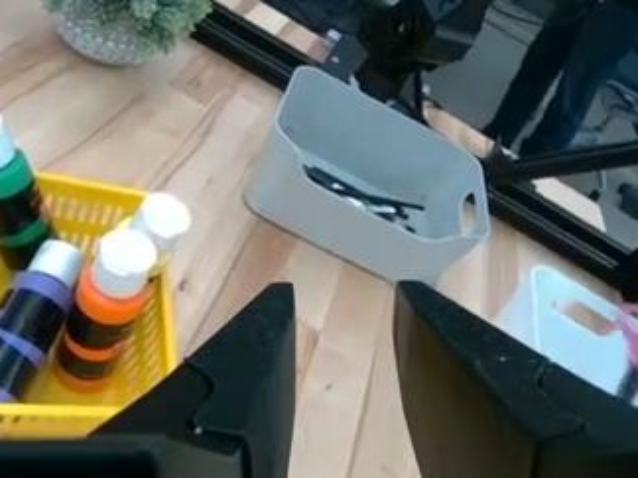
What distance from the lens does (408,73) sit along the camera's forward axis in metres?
0.675

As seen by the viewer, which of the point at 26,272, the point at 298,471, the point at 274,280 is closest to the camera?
the point at 26,272

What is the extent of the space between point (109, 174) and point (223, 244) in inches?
4.02

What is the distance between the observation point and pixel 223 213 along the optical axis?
0.509 m

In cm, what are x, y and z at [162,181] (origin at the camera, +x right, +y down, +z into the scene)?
(-12.5, -4.6, 50.0)

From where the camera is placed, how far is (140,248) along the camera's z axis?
30.0 centimetres

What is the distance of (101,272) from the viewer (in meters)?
0.293

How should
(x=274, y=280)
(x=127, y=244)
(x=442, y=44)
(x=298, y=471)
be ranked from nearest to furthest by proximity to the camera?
1. (x=127, y=244)
2. (x=298, y=471)
3. (x=274, y=280)
4. (x=442, y=44)

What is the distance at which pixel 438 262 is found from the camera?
0.524 meters

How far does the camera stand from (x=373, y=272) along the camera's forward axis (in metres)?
0.547

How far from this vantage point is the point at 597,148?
661 mm

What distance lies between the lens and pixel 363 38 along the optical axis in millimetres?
662

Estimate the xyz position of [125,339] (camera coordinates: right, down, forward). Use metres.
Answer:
(-0.100, 0.051, 0.326)

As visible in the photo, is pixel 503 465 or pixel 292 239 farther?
pixel 292 239

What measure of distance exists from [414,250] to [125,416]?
0.465 meters

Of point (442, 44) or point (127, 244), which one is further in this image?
point (442, 44)

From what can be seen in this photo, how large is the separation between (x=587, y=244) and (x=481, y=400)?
740 millimetres

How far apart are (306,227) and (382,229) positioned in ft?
0.207

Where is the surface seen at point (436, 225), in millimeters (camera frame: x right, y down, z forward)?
(110, -14, 611)

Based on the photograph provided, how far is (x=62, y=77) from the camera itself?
20.77 inches

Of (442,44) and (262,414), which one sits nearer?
(262,414)

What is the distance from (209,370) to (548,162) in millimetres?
663

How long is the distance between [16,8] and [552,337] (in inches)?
22.05
